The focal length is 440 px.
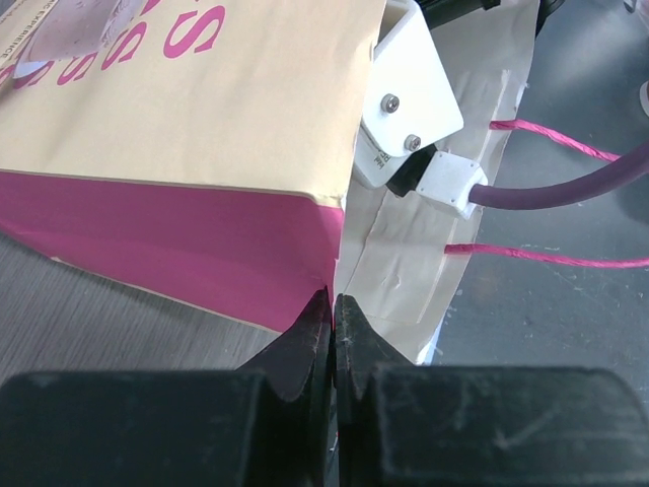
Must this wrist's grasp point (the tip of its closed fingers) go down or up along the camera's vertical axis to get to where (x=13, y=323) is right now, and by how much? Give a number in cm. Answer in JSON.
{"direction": "down", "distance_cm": 3.5}

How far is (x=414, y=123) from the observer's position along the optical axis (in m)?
0.145

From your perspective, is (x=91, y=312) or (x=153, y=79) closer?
(x=153, y=79)

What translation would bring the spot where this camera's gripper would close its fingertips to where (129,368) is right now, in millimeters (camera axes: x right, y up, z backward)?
(-142, -71, -167)

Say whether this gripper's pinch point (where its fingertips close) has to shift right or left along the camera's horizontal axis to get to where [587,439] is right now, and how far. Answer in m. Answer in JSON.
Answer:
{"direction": "right", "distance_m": 0.016}

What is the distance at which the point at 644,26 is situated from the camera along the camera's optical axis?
637 millimetres

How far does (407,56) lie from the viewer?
0.131m

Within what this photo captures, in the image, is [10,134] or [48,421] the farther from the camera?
[10,134]

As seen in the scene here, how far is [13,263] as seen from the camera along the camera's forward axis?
0.994 feet

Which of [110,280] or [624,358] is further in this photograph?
[624,358]

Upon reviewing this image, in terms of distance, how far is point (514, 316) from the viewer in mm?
447

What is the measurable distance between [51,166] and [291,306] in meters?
0.095

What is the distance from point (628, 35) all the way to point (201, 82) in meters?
0.732

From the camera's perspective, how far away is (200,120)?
121mm

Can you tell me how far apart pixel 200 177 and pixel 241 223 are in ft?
0.058

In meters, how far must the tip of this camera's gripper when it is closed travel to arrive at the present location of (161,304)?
0.223

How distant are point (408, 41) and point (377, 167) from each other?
1.62 inches

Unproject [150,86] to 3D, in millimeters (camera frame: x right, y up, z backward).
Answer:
(-54, 49, -138)

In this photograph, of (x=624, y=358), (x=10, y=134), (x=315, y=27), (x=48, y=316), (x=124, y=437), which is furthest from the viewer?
(x=624, y=358)

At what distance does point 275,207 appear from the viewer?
0.354ft

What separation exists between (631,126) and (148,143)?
26.26 inches

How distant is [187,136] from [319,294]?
59 mm

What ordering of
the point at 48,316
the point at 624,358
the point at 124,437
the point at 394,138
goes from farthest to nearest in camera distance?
the point at 624,358, the point at 48,316, the point at 394,138, the point at 124,437

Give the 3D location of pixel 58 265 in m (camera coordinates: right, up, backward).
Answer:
(-0.187, -0.015, -0.312)

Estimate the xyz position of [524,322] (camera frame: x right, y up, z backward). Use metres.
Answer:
(0.210, -0.082, -0.450)

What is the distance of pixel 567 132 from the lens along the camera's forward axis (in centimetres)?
53.0

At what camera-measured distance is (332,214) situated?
10.1 cm
